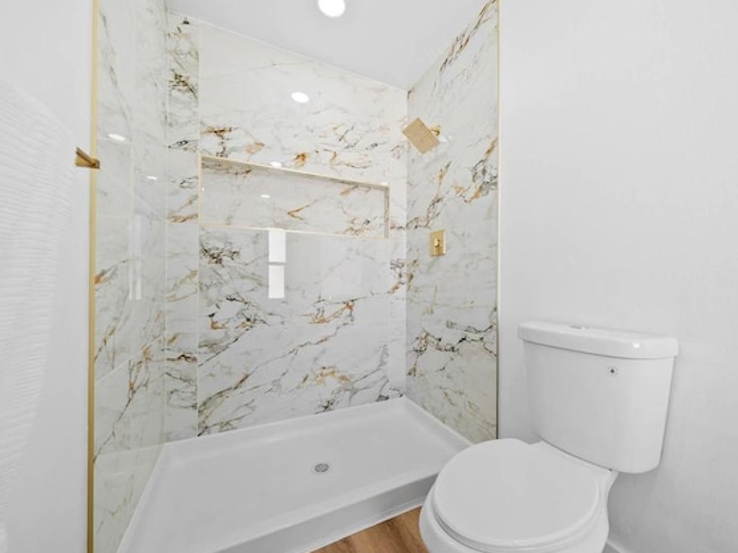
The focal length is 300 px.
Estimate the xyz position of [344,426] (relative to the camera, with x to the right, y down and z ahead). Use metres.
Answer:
(-0.13, 0.87, 1.75)

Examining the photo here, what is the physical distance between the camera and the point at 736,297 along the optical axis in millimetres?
632

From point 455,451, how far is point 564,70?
167 cm

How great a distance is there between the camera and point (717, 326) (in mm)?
657

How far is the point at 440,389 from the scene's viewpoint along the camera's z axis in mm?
1632

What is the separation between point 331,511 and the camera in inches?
42.1

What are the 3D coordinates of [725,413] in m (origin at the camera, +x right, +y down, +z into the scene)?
(0.84, 0.32, 0.64)

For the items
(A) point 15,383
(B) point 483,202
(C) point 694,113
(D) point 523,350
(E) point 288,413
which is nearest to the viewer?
(A) point 15,383

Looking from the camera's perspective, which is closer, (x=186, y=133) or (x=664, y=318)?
(x=664, y=318)

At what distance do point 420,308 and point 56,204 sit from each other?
1.61 metres

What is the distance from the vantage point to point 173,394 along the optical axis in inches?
59.4

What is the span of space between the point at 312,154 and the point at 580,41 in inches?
50.8

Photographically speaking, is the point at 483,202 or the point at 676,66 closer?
the point at 676,66

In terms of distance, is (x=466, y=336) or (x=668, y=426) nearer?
(x=668, y=426)

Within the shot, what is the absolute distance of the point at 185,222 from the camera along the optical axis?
5.00 feet

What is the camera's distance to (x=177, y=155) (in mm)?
1517

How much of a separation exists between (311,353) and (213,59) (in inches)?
63.1

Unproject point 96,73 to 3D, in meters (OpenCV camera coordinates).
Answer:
(-0.63, -0.47, 0.76)

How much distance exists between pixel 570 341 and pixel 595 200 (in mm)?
464

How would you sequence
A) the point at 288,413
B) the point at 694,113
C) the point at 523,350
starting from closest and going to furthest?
the point at 694,113, the point at 523,350, the point at 288,413

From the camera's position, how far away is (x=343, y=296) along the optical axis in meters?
1.82

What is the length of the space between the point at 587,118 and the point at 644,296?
60cm

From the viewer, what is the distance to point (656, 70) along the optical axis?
77cm
